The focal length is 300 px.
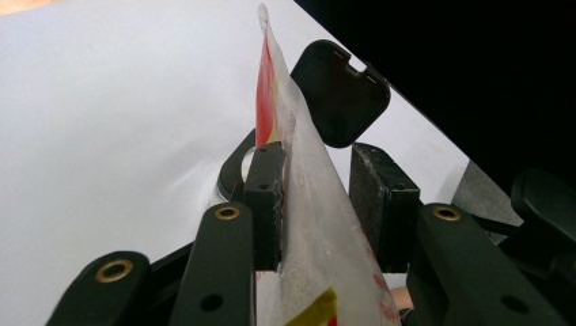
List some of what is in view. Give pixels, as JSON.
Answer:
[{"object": "red-and-white plastic packet", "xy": [309, 209]}]

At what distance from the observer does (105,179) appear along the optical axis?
260 millimetres

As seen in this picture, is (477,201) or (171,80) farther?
(477,201)

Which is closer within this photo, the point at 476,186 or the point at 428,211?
the point at 428,211

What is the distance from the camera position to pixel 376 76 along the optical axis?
0.204m

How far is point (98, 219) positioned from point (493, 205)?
1.613 meters

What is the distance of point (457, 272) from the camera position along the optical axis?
2.23 inches

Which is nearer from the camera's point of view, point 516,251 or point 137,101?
point 137,101

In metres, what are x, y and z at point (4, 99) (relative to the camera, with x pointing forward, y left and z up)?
(0.260, 0.251, 0.056)

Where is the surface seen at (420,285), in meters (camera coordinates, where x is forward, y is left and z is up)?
(0.074, -0.033, -0.031)

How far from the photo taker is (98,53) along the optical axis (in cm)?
31.2

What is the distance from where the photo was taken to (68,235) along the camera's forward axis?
233mm

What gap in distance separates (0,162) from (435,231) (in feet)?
1.039

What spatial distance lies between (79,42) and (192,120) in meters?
0.143

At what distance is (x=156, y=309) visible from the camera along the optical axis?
0.202ft

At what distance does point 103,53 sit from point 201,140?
143 millimetres

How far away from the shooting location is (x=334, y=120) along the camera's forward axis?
0.232 m

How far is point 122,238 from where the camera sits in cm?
24.6
